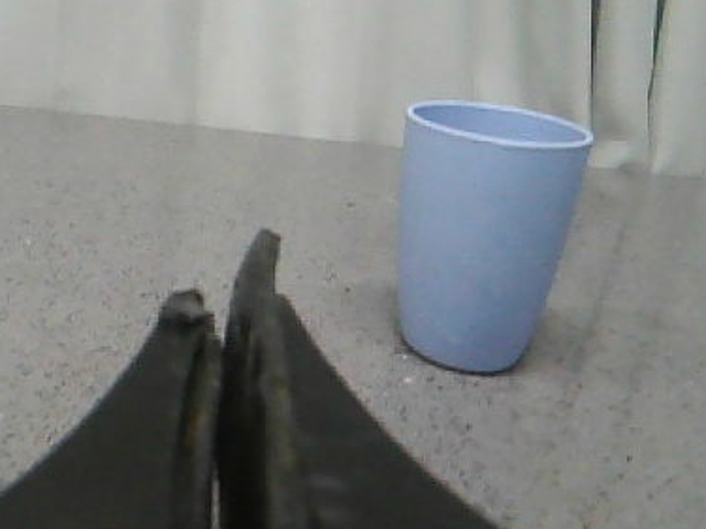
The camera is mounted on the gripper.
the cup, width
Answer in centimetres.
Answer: ~6.8 cm.
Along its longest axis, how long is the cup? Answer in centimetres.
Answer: ~12.5 cm.
